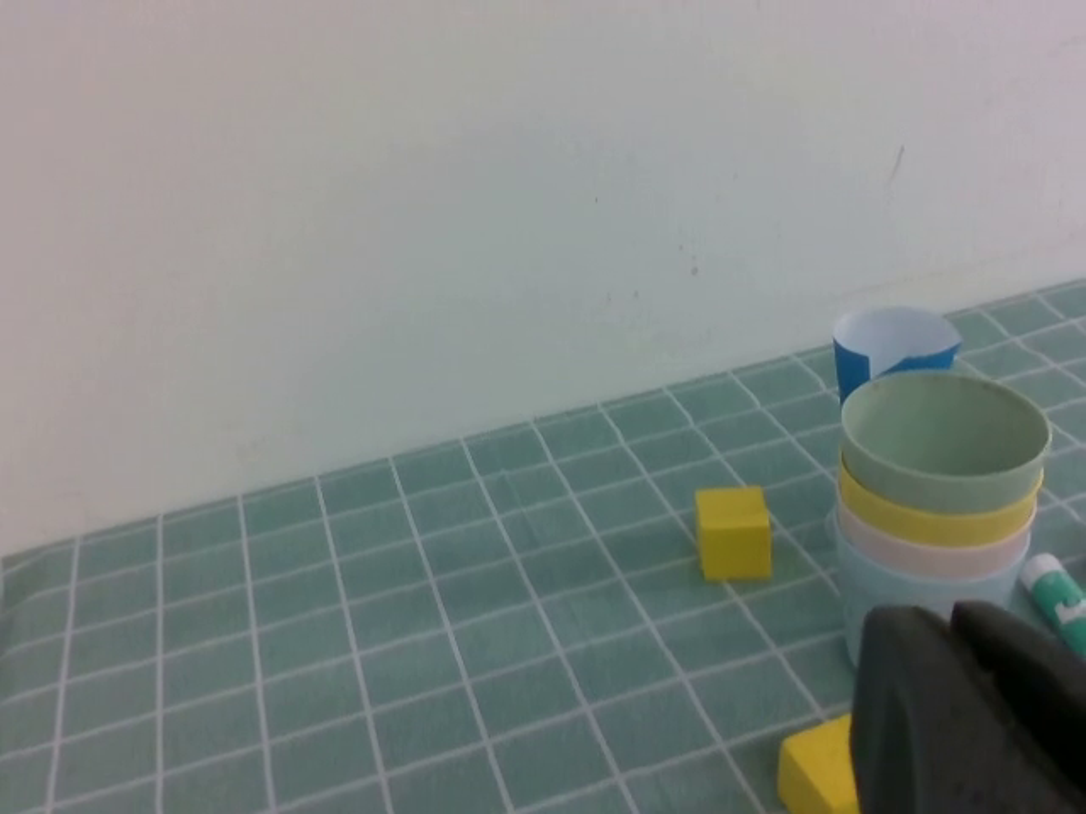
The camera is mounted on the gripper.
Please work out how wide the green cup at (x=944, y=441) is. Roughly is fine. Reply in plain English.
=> The real width of the green cup at (x=944, y=441) is roughly 3 inches.
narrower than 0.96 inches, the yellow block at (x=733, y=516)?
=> no
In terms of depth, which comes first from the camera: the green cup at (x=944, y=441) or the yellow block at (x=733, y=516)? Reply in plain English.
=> Comparing the green cup at (x=944, y=441) and the yellow block at (x=733, y=516), the smaller distance from the camera belongs to the green cup.
